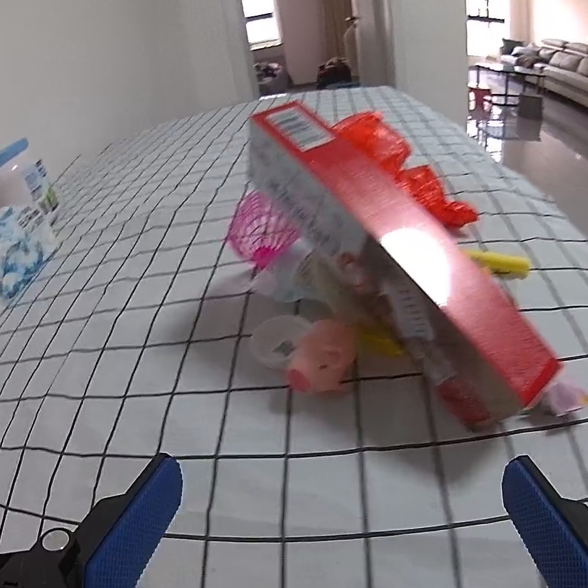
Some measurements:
Please estimate how far the white jar at (21,186) lies from the pink pig toy at (318,363). Report lengths in cm. Just the number. -> 57.0
Quick one: is the pink pig toy under 2 centimetres wide? -> no
Which object has the greater depth, the white jar or the pink pig toy? -> white jar
